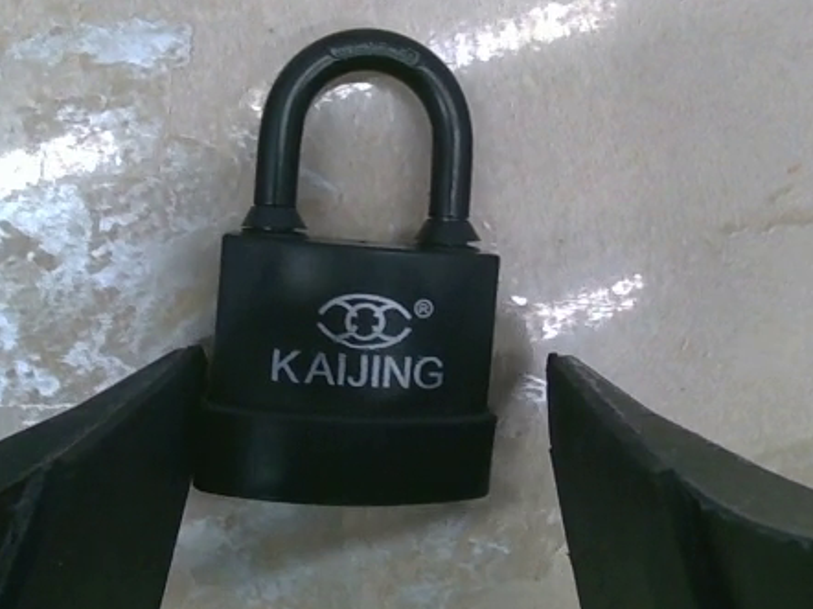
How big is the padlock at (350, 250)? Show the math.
True size ≈ 8.9 cm
Edge pixels: (343, 502), (358, 30)
Apparent size = √((358 − 343)² + (502 − 30)²) = 472 px
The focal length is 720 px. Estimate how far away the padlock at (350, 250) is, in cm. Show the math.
Depth = focal length × true size / apparent size = 720 × 8.9 / 472 = 13.6 cm
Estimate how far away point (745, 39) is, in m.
0.160
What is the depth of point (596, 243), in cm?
16.1
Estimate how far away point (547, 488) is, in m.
0.168
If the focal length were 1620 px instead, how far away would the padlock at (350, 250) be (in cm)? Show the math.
Depth = focal length × true size / apparent size = 1620 × 8.9 / 472 = 30.5 cm
